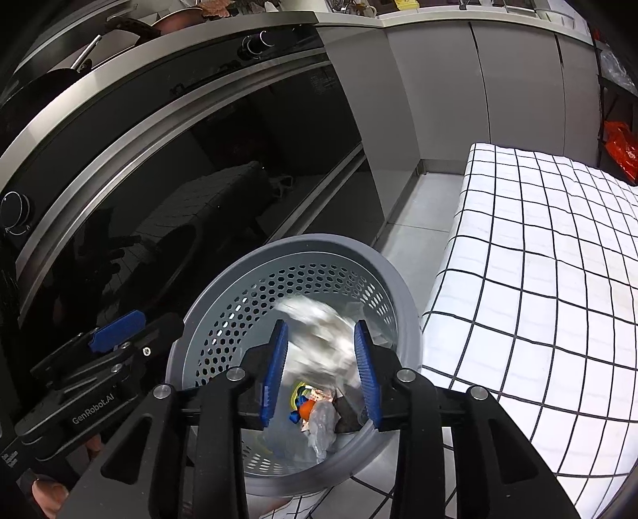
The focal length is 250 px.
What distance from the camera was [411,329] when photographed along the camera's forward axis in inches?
6.25

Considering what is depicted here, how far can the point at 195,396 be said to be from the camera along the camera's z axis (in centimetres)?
6.9

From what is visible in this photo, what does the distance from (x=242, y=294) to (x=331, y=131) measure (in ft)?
1.38

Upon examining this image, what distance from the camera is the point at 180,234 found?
1.007ft

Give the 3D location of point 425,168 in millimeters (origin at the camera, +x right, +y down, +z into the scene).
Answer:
(510, -507, 1048)

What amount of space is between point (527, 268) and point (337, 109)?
1.750 feet

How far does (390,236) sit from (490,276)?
2.373 feet

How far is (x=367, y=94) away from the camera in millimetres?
583

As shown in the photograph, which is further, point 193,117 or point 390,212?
point 390,212

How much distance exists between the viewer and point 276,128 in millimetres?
387

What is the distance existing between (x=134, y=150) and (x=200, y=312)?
0.23 m

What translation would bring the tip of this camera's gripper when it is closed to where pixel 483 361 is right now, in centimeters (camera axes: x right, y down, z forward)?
(11.7, 2.8, 1.2)

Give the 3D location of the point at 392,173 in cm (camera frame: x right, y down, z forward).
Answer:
(25.2, -34.9, 79.7)

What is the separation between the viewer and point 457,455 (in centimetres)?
5.3

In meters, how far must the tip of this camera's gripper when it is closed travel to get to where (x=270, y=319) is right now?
0.23

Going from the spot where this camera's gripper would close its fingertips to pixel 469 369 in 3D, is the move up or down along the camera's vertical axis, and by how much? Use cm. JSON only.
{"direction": "down", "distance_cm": 3.3}

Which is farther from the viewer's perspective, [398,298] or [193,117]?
[193,117]

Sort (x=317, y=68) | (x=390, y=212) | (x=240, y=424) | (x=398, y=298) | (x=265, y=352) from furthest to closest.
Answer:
(x=390, y=212) → (x=317, y=68) → (x=398, y=298) → (x=265, y=352) → (x=240, y=424)

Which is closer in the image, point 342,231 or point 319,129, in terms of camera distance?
point 319,129

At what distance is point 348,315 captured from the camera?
32.3cm

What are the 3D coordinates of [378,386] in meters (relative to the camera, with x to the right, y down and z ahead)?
(0.019, 0.038, 0.074)

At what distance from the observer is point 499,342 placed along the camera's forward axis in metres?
0.14

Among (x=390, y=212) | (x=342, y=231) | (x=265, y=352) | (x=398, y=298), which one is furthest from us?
(x=390, y=212)

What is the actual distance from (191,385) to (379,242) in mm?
766

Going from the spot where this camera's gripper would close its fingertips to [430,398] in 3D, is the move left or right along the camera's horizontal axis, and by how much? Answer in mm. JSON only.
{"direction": "right", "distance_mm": 33}

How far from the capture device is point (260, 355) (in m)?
0.09

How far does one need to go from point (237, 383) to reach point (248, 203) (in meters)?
0.36
